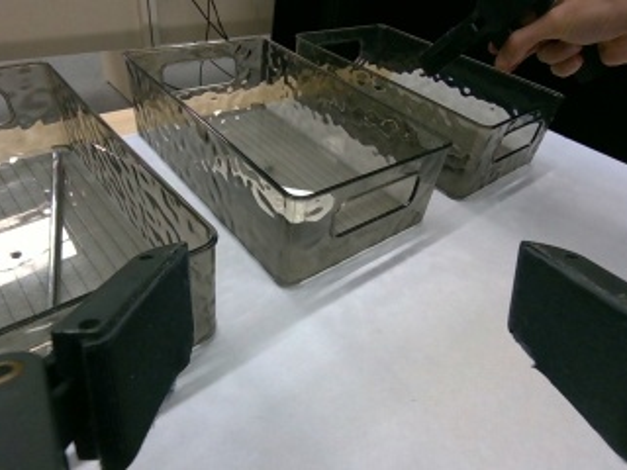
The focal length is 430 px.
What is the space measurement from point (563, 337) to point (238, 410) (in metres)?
0.178

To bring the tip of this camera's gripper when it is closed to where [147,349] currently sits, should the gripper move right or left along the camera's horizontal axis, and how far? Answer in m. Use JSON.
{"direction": "left", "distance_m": 0.041}

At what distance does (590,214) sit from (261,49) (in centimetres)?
37.5

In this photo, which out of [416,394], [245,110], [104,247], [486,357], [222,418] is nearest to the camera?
[222,418]

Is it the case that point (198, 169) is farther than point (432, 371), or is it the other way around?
point (198, 169)

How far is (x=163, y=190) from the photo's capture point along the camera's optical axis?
0.238 m

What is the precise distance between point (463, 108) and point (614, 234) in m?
0.222

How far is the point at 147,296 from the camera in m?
0.074

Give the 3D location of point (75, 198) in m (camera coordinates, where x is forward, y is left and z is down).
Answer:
(0.331, 0.186, -0.028)

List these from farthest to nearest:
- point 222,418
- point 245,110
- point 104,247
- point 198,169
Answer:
point 245,110 > point 198,169 > point 104,247 > point 222,418

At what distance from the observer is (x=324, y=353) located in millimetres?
251

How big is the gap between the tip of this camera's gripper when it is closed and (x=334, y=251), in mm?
184

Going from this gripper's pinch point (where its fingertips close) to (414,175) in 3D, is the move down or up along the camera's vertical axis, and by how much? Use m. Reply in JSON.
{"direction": "up", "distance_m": 0.049}

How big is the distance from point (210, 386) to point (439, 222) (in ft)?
0.774

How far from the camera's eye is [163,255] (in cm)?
8.8

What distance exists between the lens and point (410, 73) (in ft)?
1.827

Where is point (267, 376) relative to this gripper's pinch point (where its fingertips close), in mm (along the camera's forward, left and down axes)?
(122, 37, 72)

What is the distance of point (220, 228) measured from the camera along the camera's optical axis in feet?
1.072

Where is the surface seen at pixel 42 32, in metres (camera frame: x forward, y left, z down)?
(1.191, 0.765, -0.573)

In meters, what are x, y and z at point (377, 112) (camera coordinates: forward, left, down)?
(0.364, -0.055, -0.106)

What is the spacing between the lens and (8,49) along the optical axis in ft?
3.830

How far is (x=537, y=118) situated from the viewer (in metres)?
0.413

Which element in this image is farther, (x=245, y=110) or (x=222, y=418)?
(x=245, y=110)

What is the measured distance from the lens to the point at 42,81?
1.111 ft

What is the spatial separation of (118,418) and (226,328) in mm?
195

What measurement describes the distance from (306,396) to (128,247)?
16.3cm
